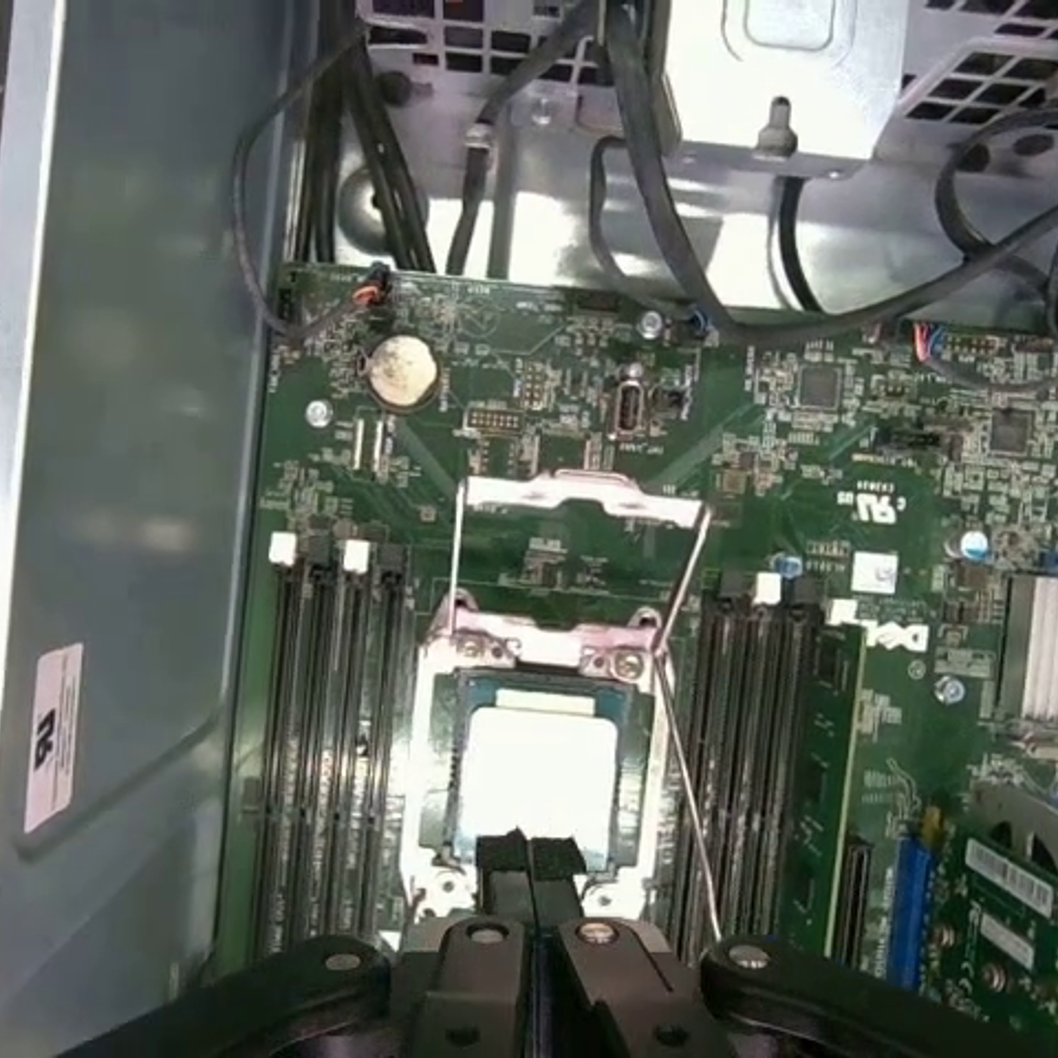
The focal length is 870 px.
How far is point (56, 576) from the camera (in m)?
0.145
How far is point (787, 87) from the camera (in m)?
0.176
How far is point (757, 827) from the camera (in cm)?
26.0
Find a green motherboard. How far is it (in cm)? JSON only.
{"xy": [889, 505], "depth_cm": 26.0}
